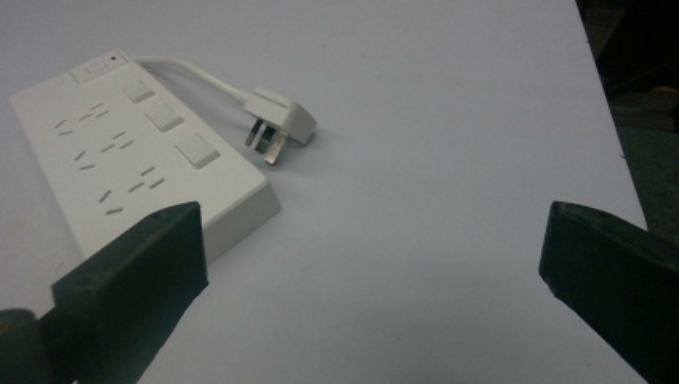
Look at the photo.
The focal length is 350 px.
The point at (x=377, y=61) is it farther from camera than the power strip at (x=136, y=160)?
yes
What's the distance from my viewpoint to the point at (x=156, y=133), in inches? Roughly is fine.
8
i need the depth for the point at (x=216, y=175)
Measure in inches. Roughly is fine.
7
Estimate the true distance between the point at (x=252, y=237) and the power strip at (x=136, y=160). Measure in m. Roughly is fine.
0.08
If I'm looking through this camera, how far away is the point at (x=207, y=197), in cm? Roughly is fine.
17
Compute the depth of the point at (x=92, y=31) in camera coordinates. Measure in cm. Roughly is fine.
41
